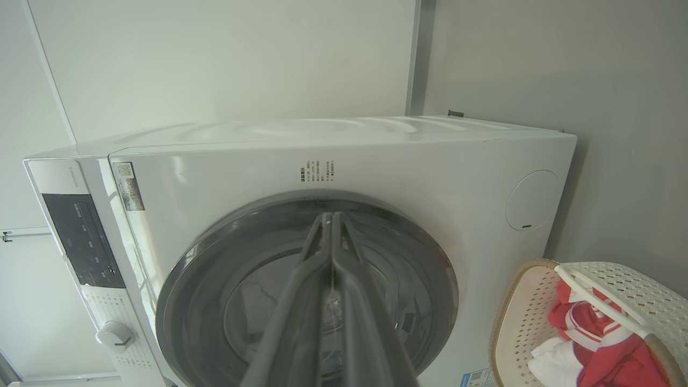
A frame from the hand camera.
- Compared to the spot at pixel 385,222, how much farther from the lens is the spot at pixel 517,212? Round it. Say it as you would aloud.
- six centimetres
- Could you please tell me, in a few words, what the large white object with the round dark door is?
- A front-loading washing machine
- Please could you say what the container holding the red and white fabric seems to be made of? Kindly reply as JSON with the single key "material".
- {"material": "plastic"}
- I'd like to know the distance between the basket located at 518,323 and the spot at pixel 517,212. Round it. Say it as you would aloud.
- twenty centimetres
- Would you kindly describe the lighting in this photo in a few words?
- Soft, fairly even and slightly dim
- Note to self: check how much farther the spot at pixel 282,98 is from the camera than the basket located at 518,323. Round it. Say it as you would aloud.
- forty-three centimetres
